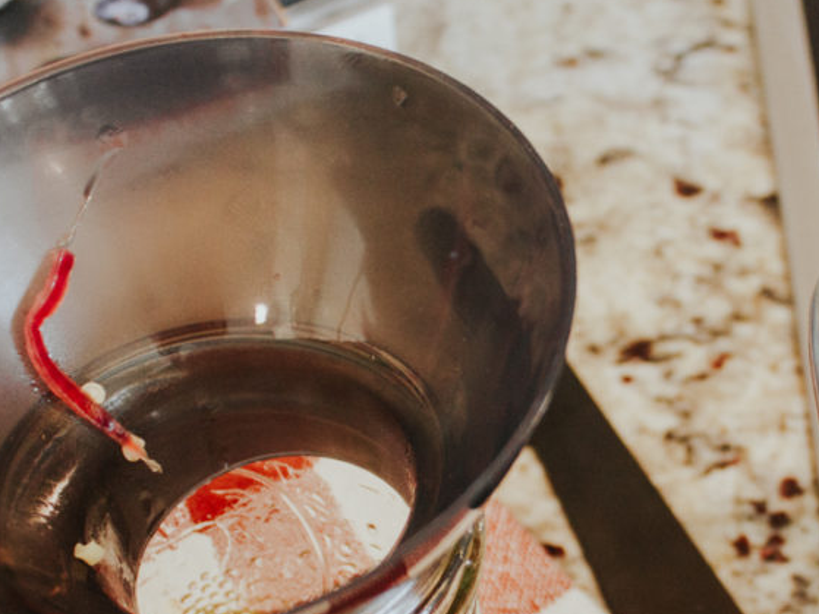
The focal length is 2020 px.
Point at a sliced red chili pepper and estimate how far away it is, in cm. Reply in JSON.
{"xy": [56, 374], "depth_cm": 38.5}
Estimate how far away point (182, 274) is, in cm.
40.4
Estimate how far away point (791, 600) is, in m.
0.527
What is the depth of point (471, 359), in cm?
38.3
